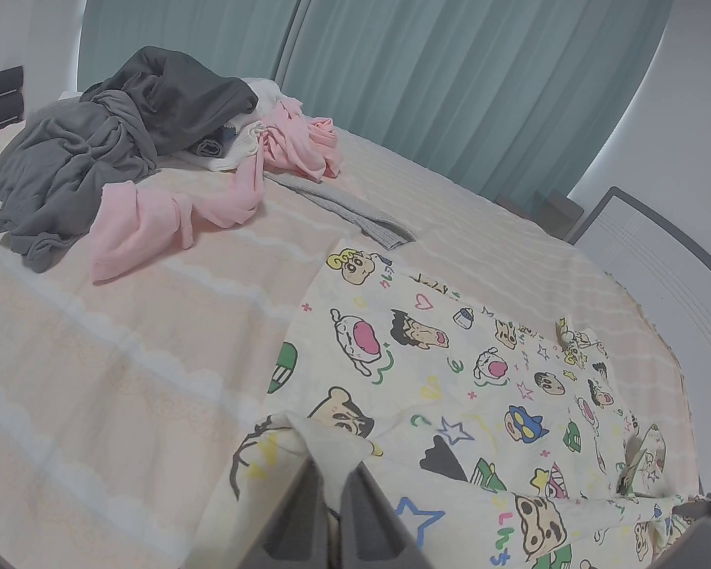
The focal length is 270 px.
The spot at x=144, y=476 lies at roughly 8 cm from the camera.
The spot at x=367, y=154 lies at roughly 81 cm from the camera.
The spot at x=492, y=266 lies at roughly 48 cm from the camera.
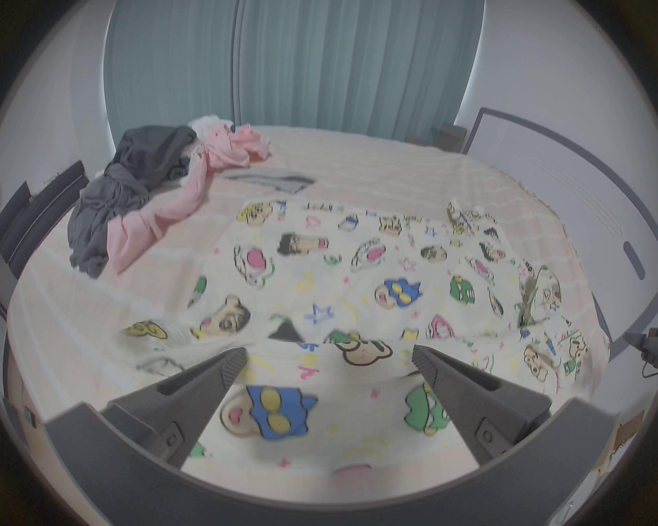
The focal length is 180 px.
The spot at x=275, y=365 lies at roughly 10 cm from the camera.
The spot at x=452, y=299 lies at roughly 19 cm from the camera.
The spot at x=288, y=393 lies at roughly 9 cm from the camera.
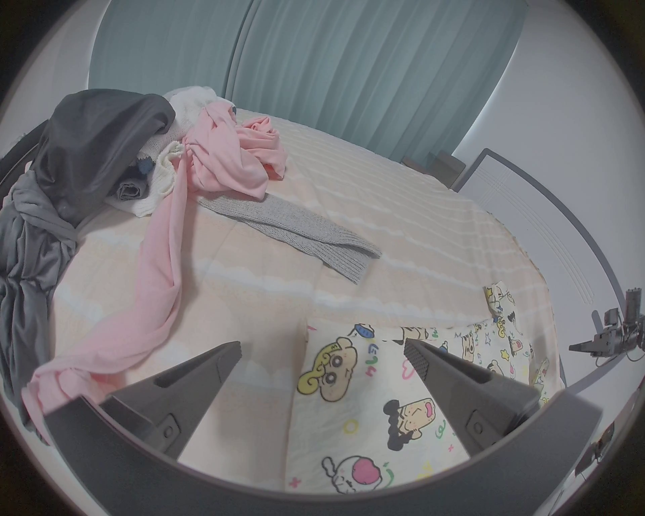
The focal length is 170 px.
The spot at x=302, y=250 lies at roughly 19 cm from the camera.
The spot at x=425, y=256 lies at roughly 29 cm from the camera.
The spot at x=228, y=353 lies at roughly 8 cm from the camera.
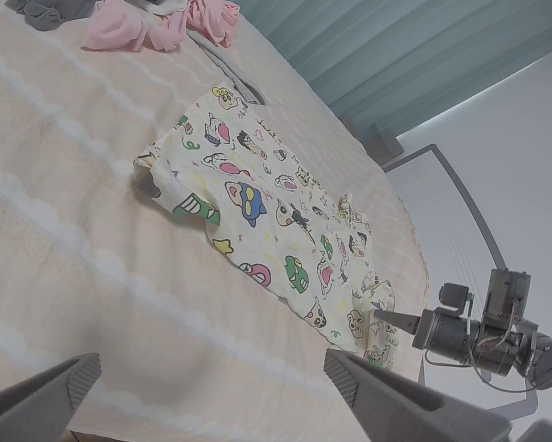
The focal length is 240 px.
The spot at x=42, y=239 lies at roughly 10 cm from the camera.
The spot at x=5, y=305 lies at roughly 7 cm from the camera.
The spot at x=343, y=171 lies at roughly 85 cm from the camera.
